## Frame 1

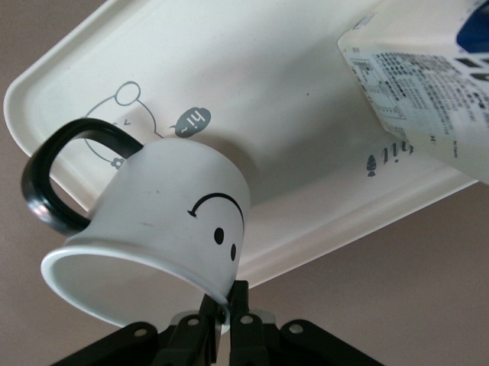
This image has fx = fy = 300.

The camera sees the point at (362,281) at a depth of 26.7 cm.
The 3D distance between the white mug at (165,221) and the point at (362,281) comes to 21.1 cm.
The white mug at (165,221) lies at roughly 12.5 cm from the camera.
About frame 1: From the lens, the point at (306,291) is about 27.2 cm away.
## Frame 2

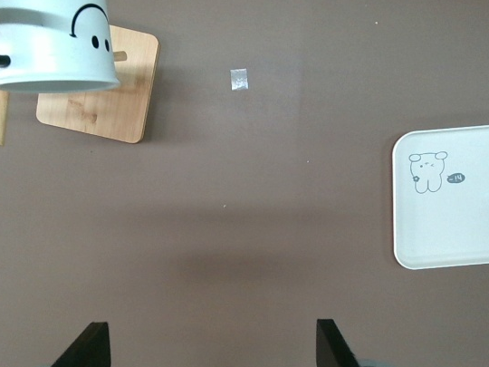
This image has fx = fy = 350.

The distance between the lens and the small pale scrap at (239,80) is 52.8 cm.
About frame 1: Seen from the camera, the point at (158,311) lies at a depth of 17.8 cm.
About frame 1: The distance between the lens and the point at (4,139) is 20.8 cm.
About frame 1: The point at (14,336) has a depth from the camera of 30.0 cm.
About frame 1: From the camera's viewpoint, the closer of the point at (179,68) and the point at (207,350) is the point at (207,350).
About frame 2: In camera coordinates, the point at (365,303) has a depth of 57.5 cm.
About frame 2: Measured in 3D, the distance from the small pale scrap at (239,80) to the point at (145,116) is 15.0 cm.
